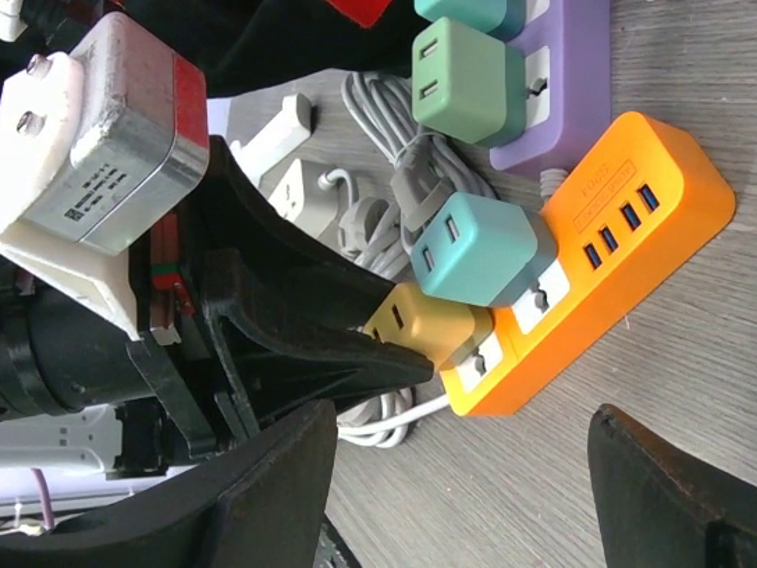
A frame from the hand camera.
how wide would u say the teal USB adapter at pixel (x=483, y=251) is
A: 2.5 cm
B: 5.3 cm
B
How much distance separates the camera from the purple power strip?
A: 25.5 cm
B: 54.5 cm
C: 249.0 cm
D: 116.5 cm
A
